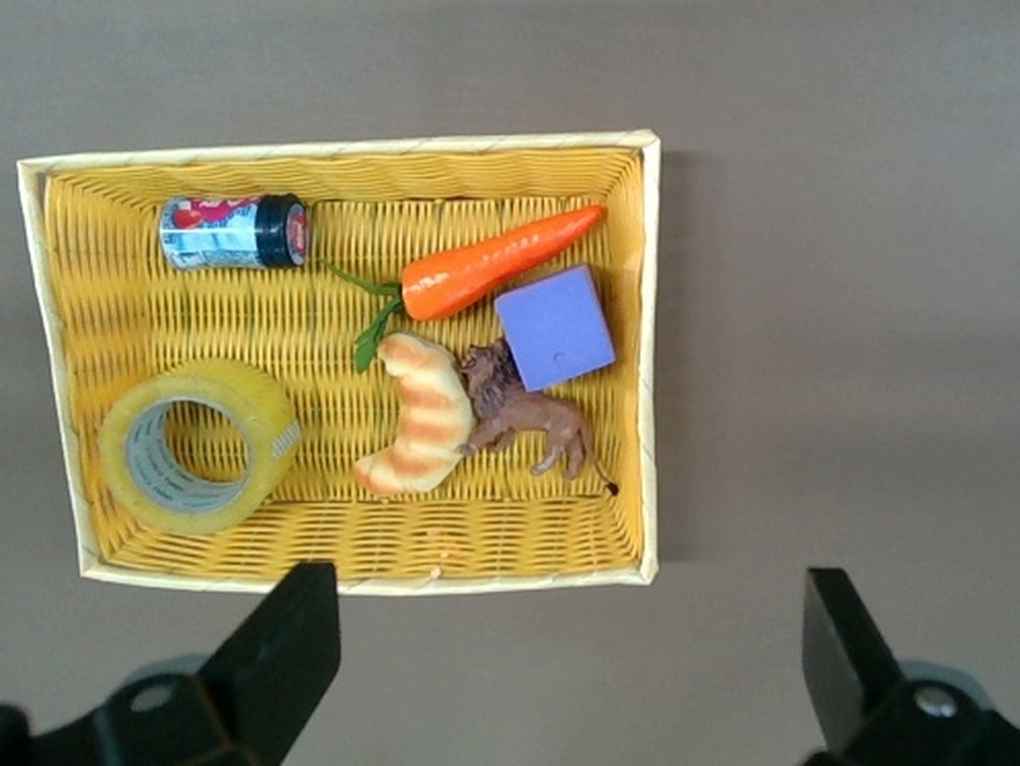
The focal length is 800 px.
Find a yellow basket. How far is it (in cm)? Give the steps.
Location: (499, 528)
Opposite edges: (55, 383), (651, 357)
Span in the image = √((651 − 55)² + (383 − 357)²) = 597 px
Real span ≈ 38.4 cm
Distance from the camera = focal length × real span ÷ span in the image = 800 × 38.4 ÷ 597 = 51.5 cm
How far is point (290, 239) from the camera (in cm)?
50.6
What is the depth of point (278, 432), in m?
0.534
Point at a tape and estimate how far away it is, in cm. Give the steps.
Location: (159, 489)
Opposite edges: (167, 372), (235, 523)
Span in the image = √((235 − 167)² + (523 − 372)²) = 166 px
Real span ≈ 11.0 cm
Distance from the camera = focal length × real span ÷ span in the image = 800 × 11.0 ÷ 166 = 53.0 cm
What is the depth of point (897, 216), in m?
0.546
